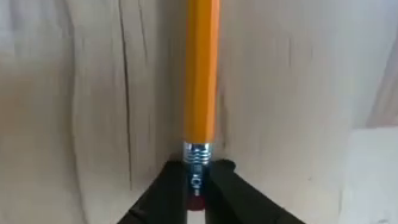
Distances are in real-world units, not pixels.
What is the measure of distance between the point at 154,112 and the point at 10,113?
3.6 centimetres

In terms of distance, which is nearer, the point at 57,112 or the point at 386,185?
the point at 57,112

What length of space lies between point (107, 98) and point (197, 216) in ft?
0.143

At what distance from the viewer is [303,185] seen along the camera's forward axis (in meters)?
0.121

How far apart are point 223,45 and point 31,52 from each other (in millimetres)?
47

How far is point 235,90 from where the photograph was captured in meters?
0.105

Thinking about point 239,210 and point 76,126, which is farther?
point 76,126

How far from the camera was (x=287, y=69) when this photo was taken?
10.7 cm

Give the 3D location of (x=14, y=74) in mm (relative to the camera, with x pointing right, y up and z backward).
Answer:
(-45, 9, -90)

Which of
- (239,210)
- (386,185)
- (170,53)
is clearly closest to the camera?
(239,210)

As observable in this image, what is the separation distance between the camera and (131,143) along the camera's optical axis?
103 millimetres

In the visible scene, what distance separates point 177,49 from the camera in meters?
0.098

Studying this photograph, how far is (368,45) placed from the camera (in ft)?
0.361

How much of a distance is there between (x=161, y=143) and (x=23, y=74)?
40 millimetres

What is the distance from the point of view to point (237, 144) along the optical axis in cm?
11.1

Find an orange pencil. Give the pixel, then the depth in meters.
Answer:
(203, 24), 0.093 meters

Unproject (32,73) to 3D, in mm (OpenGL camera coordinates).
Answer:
(-41, 9, -91)

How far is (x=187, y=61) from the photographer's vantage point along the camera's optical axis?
0.097 m
